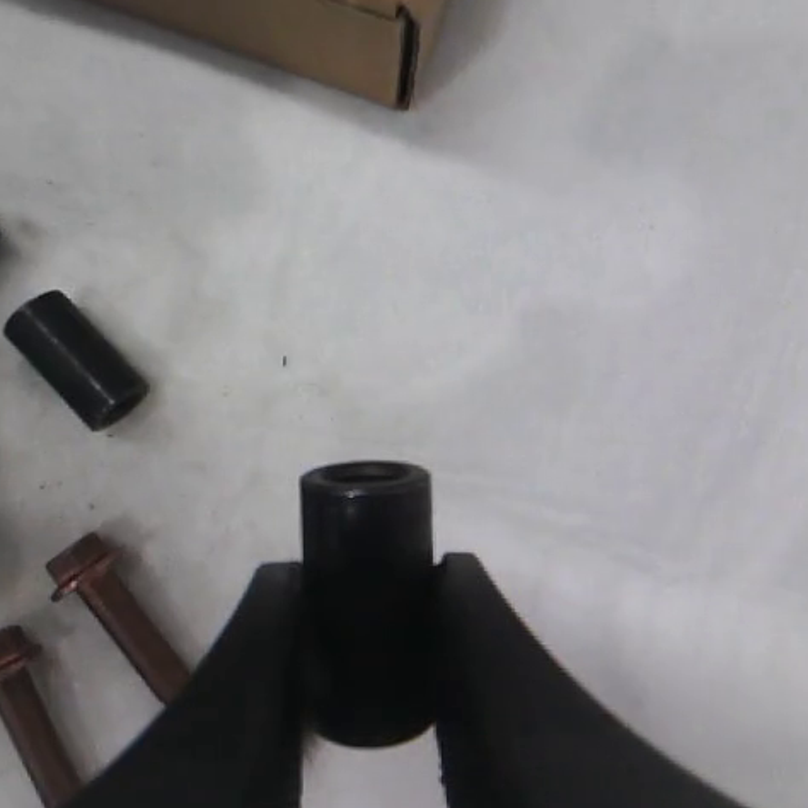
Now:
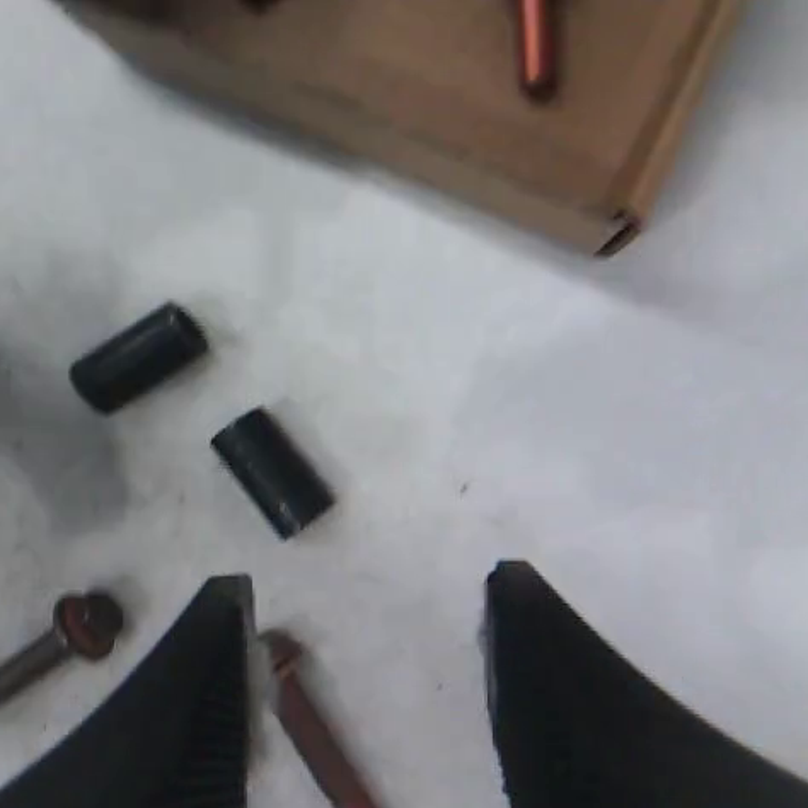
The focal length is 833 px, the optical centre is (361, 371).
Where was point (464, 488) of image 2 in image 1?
[285, 361]
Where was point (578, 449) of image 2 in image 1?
[398, 309]
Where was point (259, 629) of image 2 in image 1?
[80, 535]
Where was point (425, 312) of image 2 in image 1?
[231, 184]
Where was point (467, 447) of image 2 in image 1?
[286, 319]
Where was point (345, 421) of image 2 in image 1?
[156, 305]
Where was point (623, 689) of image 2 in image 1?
on the gripper
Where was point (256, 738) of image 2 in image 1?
[83, 656]
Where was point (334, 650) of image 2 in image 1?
[162, 548]
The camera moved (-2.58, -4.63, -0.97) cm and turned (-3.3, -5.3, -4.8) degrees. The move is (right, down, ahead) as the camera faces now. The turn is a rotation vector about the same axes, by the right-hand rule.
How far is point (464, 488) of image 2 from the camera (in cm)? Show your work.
Match in image 1: (285, 361)
Lens distortion: small
Without the rotation = (285, 361) rotated by (3.3, 5.3, 4.8) degrees = (365, 310)
Disparity in y = 310 − 488 = -178 px
Pixels from centre = 310 − 371 = -61 px
Depth = (focal length × move down − pixels from centre × move ahead) ÷ disparity = (833 × (-4.63) − (-61) × (-0.97)) ÷ (-178) = (-3856.79 − 59.17) ÷ (-178) = -3915.96 ÷ (-178) = 22.0 cm
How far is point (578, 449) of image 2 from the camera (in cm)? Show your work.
Match in image 1: (398, 309)
Lens distortion: small
Without the rotation = (398, 309) rotated by (3.3, 5.3, 4.8) degrees = (483, 266)
Disparity in y = 266 − 449 = -183 px
Pixels from centre = 266 − 371 = -105 px
Depth = (focal length × move down − pixels from centre × move ahead) ÷ disparity = (833 × (-4.63) − (-105) × (-0.97)) ÷ (-183) = (-3856.79 − 101.85) ÷ (-183) = -3958.64 ÷ (-183) = 21.6 cm
